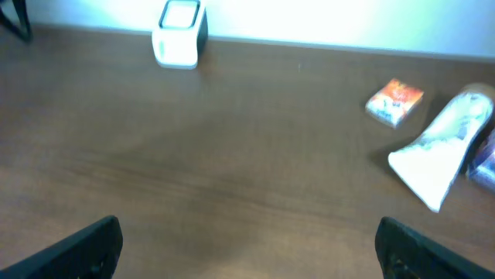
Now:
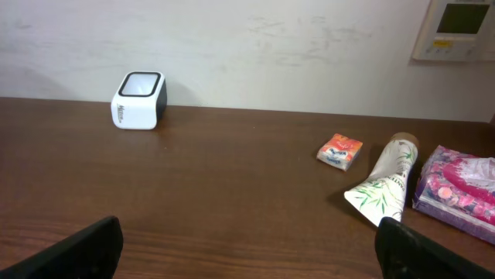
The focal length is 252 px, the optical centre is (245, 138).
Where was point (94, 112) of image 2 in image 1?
[137, 45]
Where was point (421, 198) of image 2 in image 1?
[479, 168]
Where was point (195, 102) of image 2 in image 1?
[237, 33]
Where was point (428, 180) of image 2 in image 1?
[493, 152]
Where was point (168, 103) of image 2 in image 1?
[209, 36]
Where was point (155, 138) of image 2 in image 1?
[196, 76]
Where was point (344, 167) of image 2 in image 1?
[394, 122]
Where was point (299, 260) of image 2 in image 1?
[329, 216]
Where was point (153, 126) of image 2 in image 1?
[194, 63]
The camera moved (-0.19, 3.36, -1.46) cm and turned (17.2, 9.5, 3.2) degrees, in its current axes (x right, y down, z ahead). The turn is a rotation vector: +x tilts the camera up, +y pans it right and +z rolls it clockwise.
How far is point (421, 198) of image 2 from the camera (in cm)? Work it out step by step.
Match in image 1: (479, 168)
Lens distortion: small
Without the rotation = (479, 168) rotated by (-17.2, -9.5, -3.2) degrees = (427, 229)
Disparity in y = 229 - 198 = 31 px
Pixels from centre = 229 - 138 = 91 px
Depth = (focal length * move down - pixels from centre * move ahead) / disparity = (252 * 3.36 - 91 * (-1.46)) / 31 = (846.72 - (-132.86)) / 31 = 979.58 / 31 = 31.6 cm
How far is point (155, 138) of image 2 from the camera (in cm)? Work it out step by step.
Match in image 1: (196, 76)
Lens distortion: small
Without the rotation = (196, 76) rotated by (-17.2, -9.5, -3.2) degrees = (151, 156)
Disparity in y = 156 - 138 = 18 px
Pixels from centre = 156 - 138 = 18 px
Depth = (focal length * move down - pixels from centre * move ahead) / disparity = (252 * 3.36 - 18 * (-1.46)) / 18 = (846.72 - (-26.28)) / 18 = 873 / 18 = 48.5 cm
